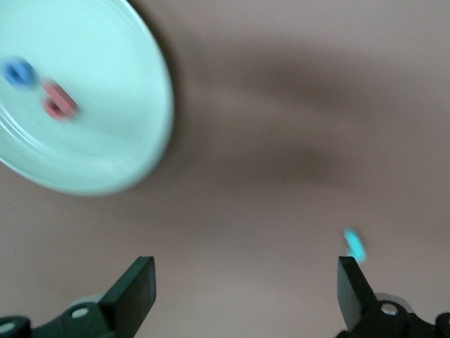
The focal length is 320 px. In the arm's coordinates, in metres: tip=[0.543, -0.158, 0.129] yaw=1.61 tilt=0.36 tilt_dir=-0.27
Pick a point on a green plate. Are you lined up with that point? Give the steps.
Green plate: at (67, 22)
Spot straight below the gripper: (272, 147)
Offset right in the image ≈ -0.166 m
Offset up in the image ≈ 0.110 m
Image right, in the arm's axes = (cos(yaw), sin(yaw)) = (cos(1.61), sin(1.61)) = (-0.039, 0.999)
Image up, in the arm's axes = (-sin(yaw), cos(yaw)) = (-0.999, -0.039)
Move = offset right × image right + offset up × image up = -0.166 × (-0.039, 0.999) + 0.110 × (-0.999, -0.039) = (-0.103, -0.170) m
Goal = tip + move = (0.543, -0.158) + (-0.103, -0.170) = (0.440, -0.328) m
Distance to move = √((-0.103)² + (-0.170)²) = 0.199 m
Lined up (within 0.02 m)? 0.199 ≥ 0.02, so no
